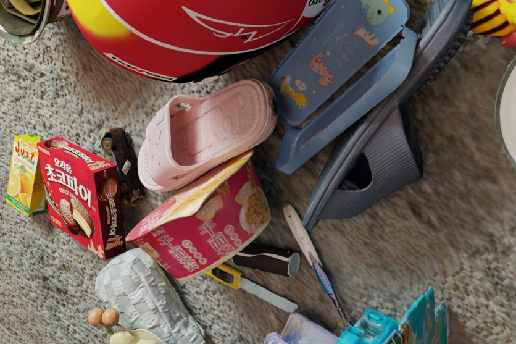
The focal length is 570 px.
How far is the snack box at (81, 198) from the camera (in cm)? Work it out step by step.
Edge pixels: (74, 143), (94, 253)
Real span across the line of sight ≈ 16.0 cm
Span in the image = √((94 − 74)² + (253 − 143)²) = 112 px
Distance from the camera = focal length × real span ÷ span in the image = 570 × 16.0 ÷ 112 = 81.4 cm
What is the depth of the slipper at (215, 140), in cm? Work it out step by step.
Edge pixels: (137, 164), (272, 89)
Real span across the line of sight ≈ 18.3 cm
Span in the image = √((272 − 137)² + (164 − 89)²) = 154 px
Distance from the camera = focal length × real span ÷ span in the image = 570 × 18.3 ÷ 154 = 67.7 cm
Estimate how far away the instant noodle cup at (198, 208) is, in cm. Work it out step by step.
Edge pixels: (126, 240), (252, 154)
Real span across the line of sight ≈ 17.7 cm
Span in the image = √((252 − 126)² + (240 − 154)²) = 153 px
Distance from the camera = focal length × real span ÷ span in the image = 570 × 17.7 ÷ 153 = 65.9 cm
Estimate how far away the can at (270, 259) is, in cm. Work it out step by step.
Edge pixels: (235, 254), (299, 268)
Real span across the line of sight ≈ 8.0 cm
Span in the image = √((299 − 235)² + (268 − 254)²) = 66 px
Distance from the camera = focal length × real span ÷ span in the image = 570 × 8.0 ÷ 66 = 69.1 cm
